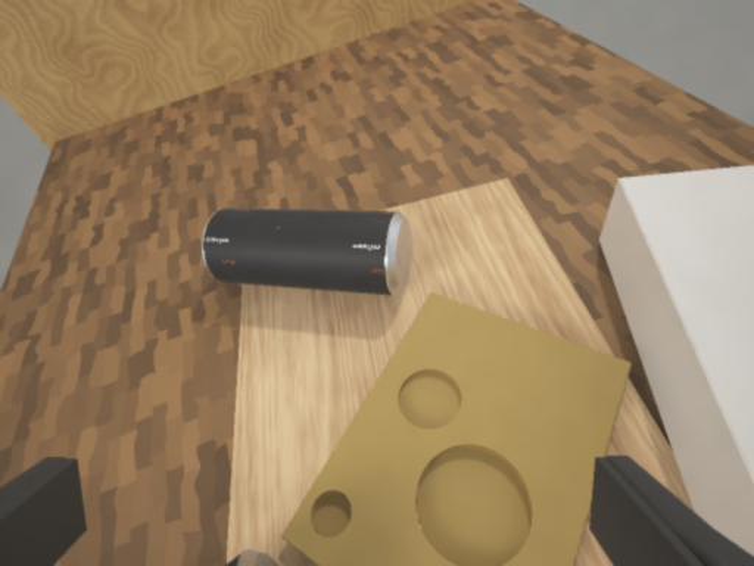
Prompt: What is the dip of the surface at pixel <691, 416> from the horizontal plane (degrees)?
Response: 90°

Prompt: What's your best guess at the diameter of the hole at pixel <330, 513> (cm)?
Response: 2.0 cm

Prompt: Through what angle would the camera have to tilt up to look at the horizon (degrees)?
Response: 50°

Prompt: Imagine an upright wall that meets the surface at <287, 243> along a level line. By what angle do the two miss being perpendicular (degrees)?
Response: 35°

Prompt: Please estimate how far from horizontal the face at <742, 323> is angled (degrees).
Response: 0°

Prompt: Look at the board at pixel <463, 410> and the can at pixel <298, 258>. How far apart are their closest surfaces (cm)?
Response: 1.7 cm

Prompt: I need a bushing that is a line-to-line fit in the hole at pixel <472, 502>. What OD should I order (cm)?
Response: 5.1 cm

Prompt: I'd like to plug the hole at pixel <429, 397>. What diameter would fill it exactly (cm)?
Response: 3.3 cm

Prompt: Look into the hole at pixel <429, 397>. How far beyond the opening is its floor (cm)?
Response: 0.4 cm

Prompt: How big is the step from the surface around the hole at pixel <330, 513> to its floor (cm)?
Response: 0.8 cm

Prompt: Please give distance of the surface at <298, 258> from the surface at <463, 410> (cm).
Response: 13.0 cm

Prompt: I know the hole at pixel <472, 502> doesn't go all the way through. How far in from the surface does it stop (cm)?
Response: 0.7 cm

